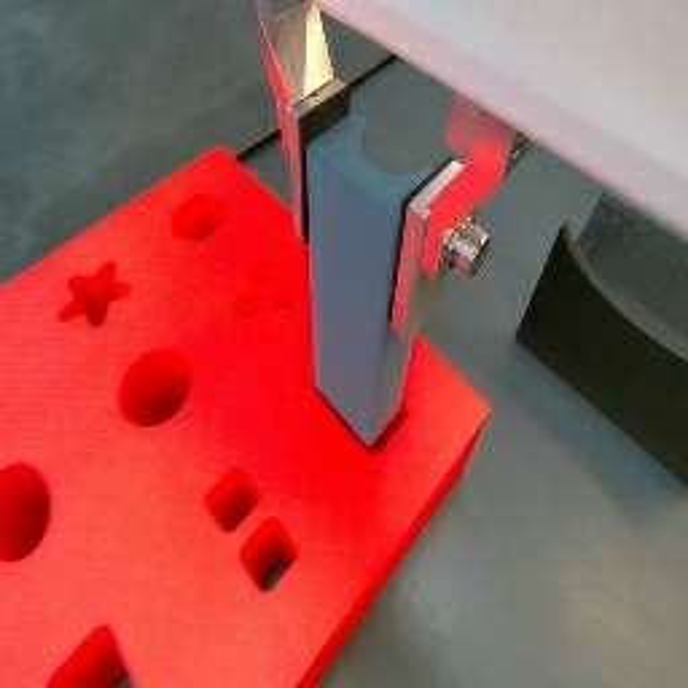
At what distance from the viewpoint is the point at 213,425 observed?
19.9cm

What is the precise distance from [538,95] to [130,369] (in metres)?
0.205

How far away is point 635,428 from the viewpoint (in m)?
0.246

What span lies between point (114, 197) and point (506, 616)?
33.3 centimetres

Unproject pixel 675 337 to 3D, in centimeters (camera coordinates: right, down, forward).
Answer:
(22.7, -0.5, 27.8)

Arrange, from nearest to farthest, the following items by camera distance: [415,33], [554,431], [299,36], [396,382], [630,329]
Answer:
[415,33] → [299,36] → [396,382] → [630,329] → [554,431]

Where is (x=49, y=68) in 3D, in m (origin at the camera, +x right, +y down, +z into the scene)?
(-0.199, -0.145, 0.290)

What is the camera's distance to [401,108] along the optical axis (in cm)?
41.4

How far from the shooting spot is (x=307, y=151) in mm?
130

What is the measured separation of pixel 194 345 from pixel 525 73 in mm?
188

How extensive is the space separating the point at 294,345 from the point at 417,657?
0.129 metres

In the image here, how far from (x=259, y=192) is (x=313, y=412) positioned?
13.3 cm

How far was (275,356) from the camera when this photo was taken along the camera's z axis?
0.714 ft

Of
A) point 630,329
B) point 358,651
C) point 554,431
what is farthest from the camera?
point 554,431

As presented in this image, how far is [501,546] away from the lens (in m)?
0.222

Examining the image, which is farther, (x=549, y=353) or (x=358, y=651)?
(x=549, y=353)

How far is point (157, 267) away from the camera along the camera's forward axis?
24.6cm

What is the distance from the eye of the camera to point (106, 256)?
250mm

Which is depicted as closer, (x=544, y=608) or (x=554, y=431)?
(x=544, y=608)

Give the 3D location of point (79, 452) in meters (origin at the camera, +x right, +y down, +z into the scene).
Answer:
(-0.118, 0.037, 0.192)

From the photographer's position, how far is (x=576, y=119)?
0.213ft

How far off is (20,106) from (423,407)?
0.304 metres

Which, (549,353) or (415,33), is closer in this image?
(415,33)
